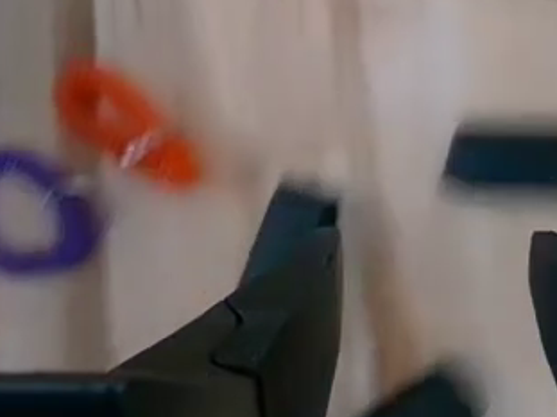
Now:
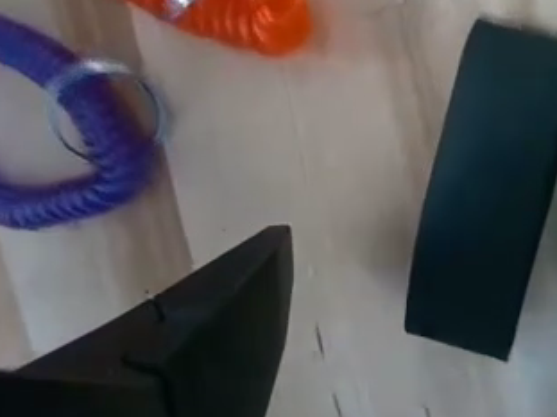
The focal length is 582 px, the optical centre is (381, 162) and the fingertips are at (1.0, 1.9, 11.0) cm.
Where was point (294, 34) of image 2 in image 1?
[186, 179]
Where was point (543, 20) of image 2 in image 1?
[323, 180]
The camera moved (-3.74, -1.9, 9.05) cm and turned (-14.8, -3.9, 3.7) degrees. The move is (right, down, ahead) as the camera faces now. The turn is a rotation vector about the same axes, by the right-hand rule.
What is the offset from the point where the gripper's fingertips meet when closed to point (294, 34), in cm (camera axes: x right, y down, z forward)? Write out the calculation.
Match in image 1: (186, 179)
Lens distortion: small
With the camera's turn undone = (186, 179) rotated by (14.8, 3.9, -3.7) degrees = (222, 39)
Shift in x = 222 - 294 = -72 px
Pixels from centre = 222 - 381 = -159 px
Depth = (focal length · move right - pixels from centre · move ahead) / shift = (582 · (-3.74) - (-159) · 9.05) / (-72) = (-2176.68 - (-1438.95)) / (-72) = -737.73 / (-72) = 10.2 cm
Right of the camera = (x - centre x) · depth / focal length = (294 - 381) · 10.2 / 582 = -1.5 cm
Down from the camera = (y - centre y) · depth / focal length = (34 - 162) · 10.2 / 582 = -2.2 cm
From the fingertips = (right, down, depth) - fingertips = (-1.5, -2.2, 10.2) - (1.0, 1.9, 11.0) = (-2.5, -4.1, -0.8) cm
Between the fingers? no
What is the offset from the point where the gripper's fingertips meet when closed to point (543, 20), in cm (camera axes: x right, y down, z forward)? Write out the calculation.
Match in image 1: (323, 180)
Lens distortion: small
With the camera's turn undone = (323, 180) rotated by (14.8, 3.9, -3.7) degrees = (358, 30)
Shift in x = 358 - 543 = -185 px
Pixels from centre = 358 - 381 = -23 px
Depth = (focal length · move right - pixels from centre · move ahead) / shift = (582 · (-3.74) - (-23) · 9.05) / (-185) = (-2176.68 - (-208.15)) / (-185) = -1968.53 / (-185) = 10.6 cm
Right of the camera = (x - centre x) · depth / focal length = (543 - 381) · 10.6 / 582 = 3.0 cm
Down from the camera = (y - centre y) · depth / focal length = (20 - 162) · 10.6 / 582 = -2.6 cm
From the fingertips = (right, down, depth) - fingertips = (3.0, -2.6, 10.6) - (1.0, 1.9, 11.0) = (2.0, -4.5, -0.4) cm
Between the fingers? no
